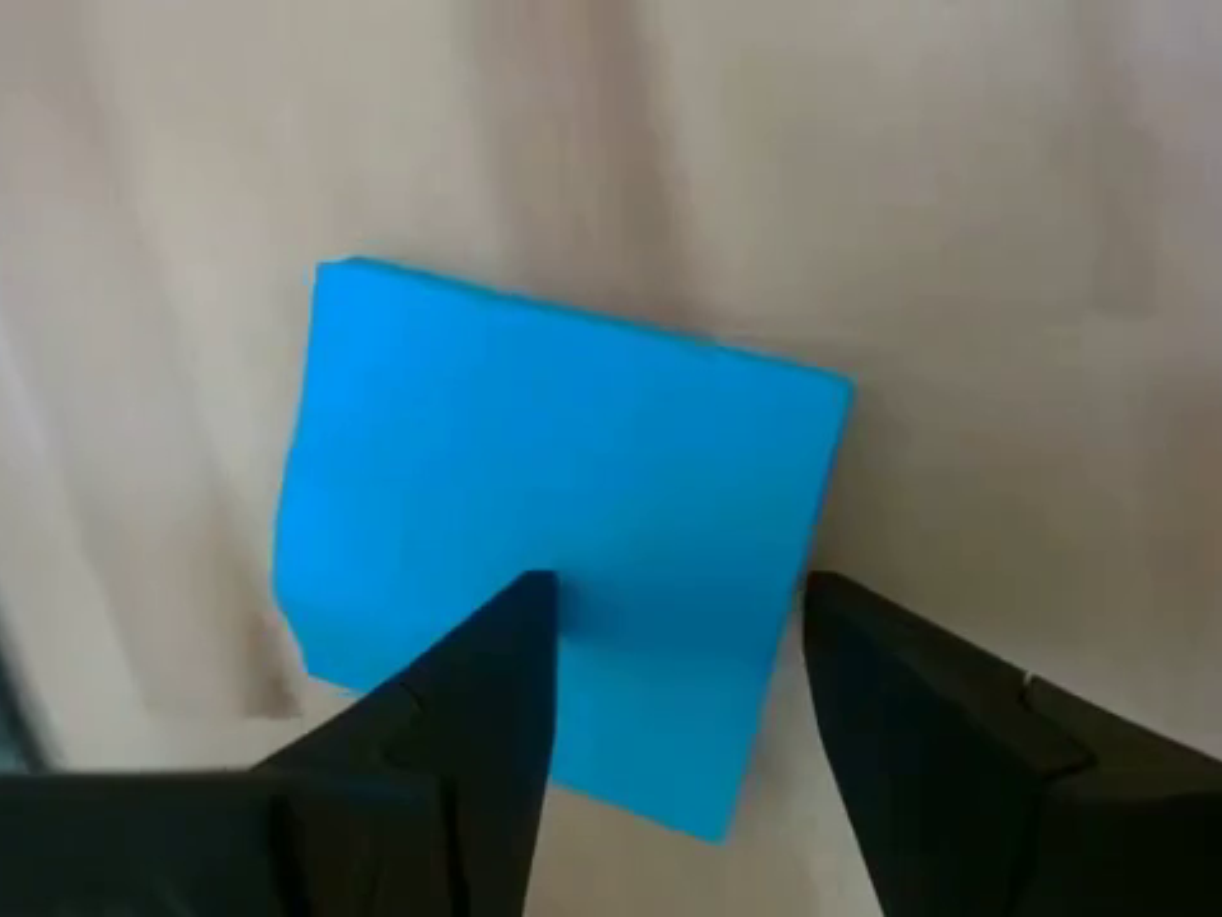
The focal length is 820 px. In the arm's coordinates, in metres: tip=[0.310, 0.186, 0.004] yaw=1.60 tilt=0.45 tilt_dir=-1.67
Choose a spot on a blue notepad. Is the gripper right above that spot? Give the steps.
Blue notepad: at (540, 551)
Spot straight below the gripper: (675, 601)
Error right in the image ~ -0.018 m
Error up in the image ~ 0.005 m
Image right, in the arm's axes = (cos(yaw), sin(yaw)) = (cos(1.60), sin(1.60)) = (-0.029, 1.000)
Image up, in the arm's axes = (-sin(yaw), cos(yaw)) = (-1.000, -0.029)
Move = error right * image right + error up * image up = -0.018 * (-0.029, 1.000) + 0.005 * (-1.000, -0.029) = (-0.004, -0.018) m
New position = tip + move = (0.310, 0.186) + (-0.004, -0.018) = (0.306, 0.168) m
Length of the move = sqrt((-0.004)**2 + (-0.018)**2) = 0.018 m
Lined up (within 0.02 m)? 0.018 < 0.02, so yes
